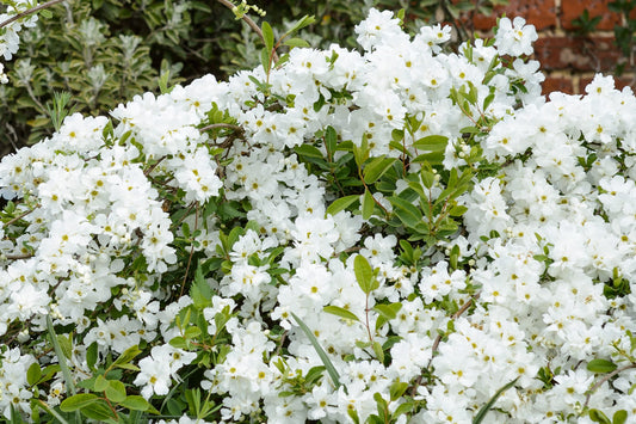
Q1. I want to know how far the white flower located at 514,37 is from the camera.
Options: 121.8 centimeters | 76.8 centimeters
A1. 121.8 centimeters

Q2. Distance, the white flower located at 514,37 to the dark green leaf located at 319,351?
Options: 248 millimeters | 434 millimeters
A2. 434 millimeters

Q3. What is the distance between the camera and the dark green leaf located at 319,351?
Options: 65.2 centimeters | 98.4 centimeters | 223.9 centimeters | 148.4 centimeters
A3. 98.4 centimeters

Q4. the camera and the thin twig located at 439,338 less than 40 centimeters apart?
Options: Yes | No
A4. No

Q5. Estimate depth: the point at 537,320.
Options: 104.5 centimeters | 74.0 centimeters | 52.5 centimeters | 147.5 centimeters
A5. 104.5 centimeters

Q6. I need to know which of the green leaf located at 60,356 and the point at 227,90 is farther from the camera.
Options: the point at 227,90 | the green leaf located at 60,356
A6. the point at 227,90

